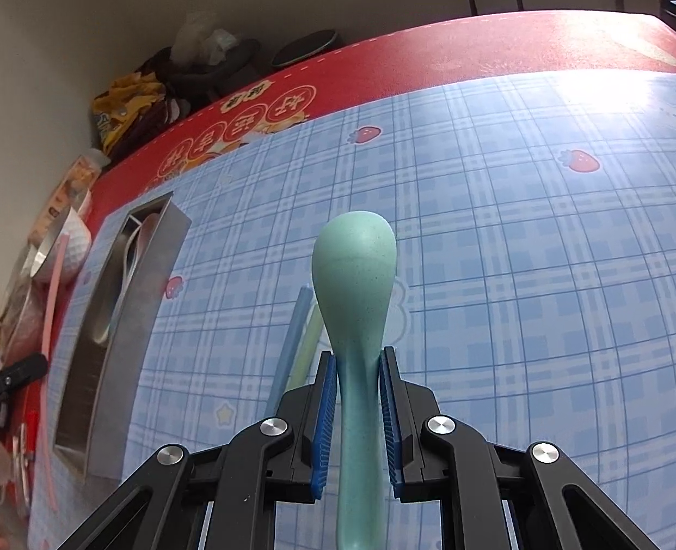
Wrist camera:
Along the camera's viewing axis, the surface at column 249, row 350 is 21.5 cm out.
The surface at column 229, row 455 appears at a camera distance of 6.6 cm.
Between the surface at column 511, row 278 and the surface at column 477, row 40, the one that lies farther from the camera is the surface at column 477, row 40.
From the viewpoint of this photo, the surface at column 244, row 257 is 26.4 cm away.
The depth at the surface at column 355, row 425 is 11.0 cm.
The surface at column 229, row 455 and the surface at column 511, row 278 are 15.9 cm apart.
The vector from the surface at column 477, row 40 to the surface at column 355, row 425 has a length of 41.9 cm.
